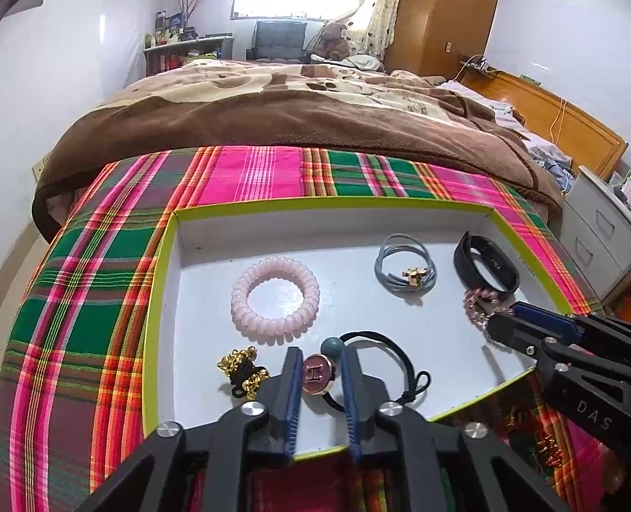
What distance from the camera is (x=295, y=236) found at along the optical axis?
200 mm

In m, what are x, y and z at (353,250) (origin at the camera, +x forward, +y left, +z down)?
(0.203, -0.028, -0.004)

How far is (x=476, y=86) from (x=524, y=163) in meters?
1.396

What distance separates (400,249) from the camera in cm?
20.9

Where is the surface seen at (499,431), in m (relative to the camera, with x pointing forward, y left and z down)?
(0.114, -0.110, 0.101)

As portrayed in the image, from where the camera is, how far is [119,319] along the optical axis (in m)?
0.139

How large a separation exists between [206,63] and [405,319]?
168.0 cm

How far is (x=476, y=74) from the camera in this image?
1.545 metres

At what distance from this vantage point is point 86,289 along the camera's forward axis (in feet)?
0.492

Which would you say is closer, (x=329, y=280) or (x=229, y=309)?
(x=229, y=309)

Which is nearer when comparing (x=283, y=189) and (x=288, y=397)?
(x=288, y=397)

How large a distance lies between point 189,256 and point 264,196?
9.6cm

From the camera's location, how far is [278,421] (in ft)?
0.228

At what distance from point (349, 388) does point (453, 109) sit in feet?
4.413

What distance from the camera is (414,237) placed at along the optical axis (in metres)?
0.221

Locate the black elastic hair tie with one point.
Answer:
(389, 360)

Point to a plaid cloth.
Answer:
(83, 283)

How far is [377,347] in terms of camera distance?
148 millimetres

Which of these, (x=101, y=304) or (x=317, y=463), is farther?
(x=101, y=304)
